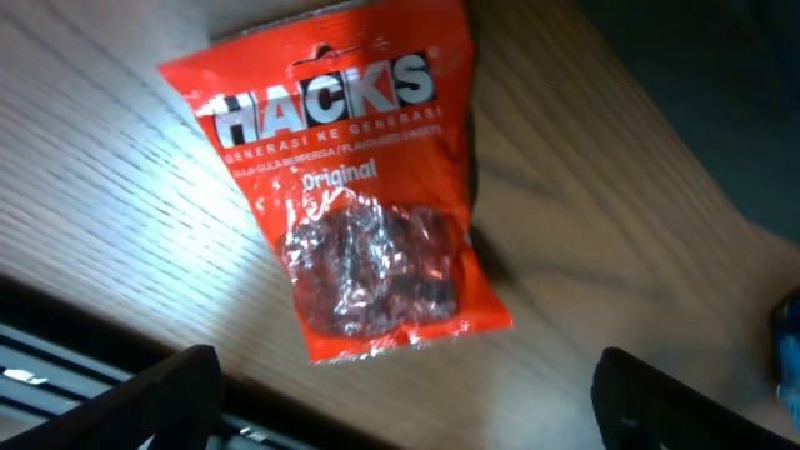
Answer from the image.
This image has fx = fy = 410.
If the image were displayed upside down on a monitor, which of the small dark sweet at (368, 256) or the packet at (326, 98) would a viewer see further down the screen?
The packet
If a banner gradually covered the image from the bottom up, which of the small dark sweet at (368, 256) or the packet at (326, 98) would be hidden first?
The small dark sweet
